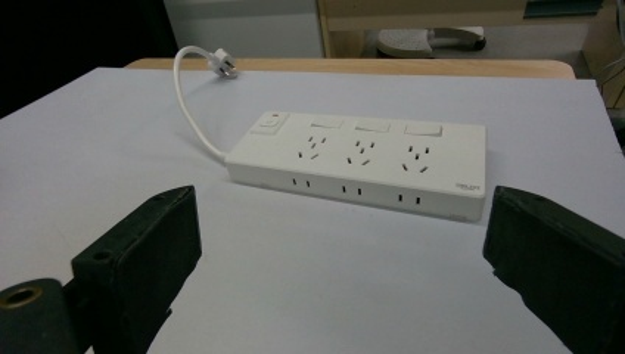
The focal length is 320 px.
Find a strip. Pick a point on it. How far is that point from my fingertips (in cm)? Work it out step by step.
Where the fingertips would meet: at (337, 195), depth: about 11.2 cm
Strip: at (361, 161), depth: about 25.6 cm
Forward = object depth - fingertip depth = 25.6 - 11.2 = 14.4 cm
Right of the fingertips: about 3.1 cm
Down from the fingertips: about -1.9 cm
Straight-line distance = sqrt(forward^2 + right^2 + down^2) = sqrt(14.4^2 + 3.1^2 + (-1.9)^2) = 14.9 cm
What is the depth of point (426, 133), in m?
0.267
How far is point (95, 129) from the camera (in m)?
0.439
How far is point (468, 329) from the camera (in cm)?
17.3
